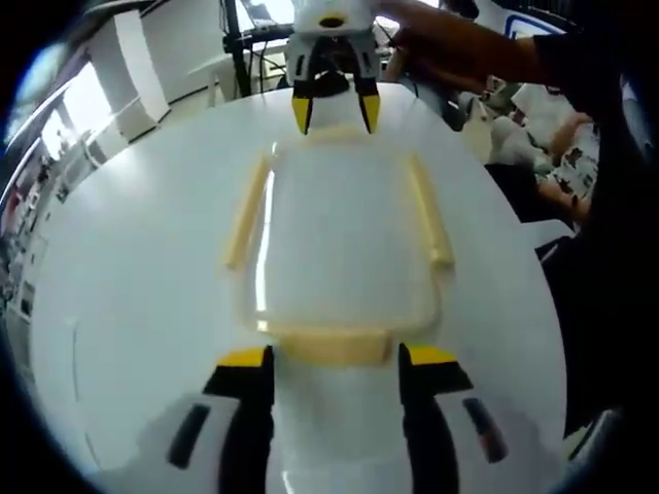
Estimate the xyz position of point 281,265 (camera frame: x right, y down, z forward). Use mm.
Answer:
(-38, 14, 154)

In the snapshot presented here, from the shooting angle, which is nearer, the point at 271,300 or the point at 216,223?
the point at 271,300

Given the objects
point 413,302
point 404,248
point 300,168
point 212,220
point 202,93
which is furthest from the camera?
point 202,93

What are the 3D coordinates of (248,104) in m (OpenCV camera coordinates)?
(-0.160, -0.267, 0.322)

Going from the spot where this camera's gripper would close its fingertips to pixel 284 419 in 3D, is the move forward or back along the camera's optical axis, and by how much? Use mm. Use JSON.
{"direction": "back", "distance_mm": 24}

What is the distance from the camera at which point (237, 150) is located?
0.23m

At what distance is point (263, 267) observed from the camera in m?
0.15

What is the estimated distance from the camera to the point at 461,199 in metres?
0.18

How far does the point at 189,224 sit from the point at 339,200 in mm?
148

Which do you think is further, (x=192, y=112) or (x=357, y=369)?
(x=192, y=112)

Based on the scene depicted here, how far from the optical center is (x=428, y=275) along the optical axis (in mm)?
146

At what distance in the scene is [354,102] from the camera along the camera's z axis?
11.61 inches

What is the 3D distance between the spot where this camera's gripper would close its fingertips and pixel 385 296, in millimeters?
44

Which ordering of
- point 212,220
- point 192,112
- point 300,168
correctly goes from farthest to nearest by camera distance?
point 192,112, point 300,168, point 212,220

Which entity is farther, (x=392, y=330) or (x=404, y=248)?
(x=404, y=248)

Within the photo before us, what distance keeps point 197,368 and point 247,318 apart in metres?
0.06

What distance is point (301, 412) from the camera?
103 millimetres

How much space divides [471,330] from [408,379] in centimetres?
7.9

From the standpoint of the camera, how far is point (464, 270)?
0.481 feet

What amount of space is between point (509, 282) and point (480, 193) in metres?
0.10

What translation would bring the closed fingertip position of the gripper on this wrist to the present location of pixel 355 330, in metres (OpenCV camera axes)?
(0.017, 0.003, 0.005)

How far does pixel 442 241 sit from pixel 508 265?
75mm

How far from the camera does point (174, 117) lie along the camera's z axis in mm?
2272

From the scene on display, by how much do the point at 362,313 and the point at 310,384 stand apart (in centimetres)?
5.7

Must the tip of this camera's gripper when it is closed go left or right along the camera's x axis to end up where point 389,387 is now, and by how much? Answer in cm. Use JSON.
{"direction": "right", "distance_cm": 3.7}

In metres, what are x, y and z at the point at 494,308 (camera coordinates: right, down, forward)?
(0.125, 0.048, 0.129)

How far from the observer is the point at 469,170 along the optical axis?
0.21 metres
